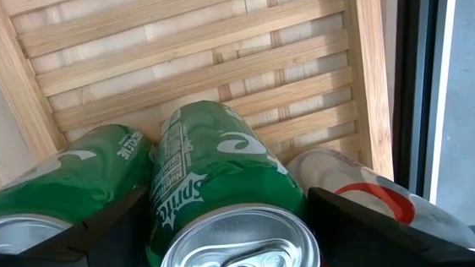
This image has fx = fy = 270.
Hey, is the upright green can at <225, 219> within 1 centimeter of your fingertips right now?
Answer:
no
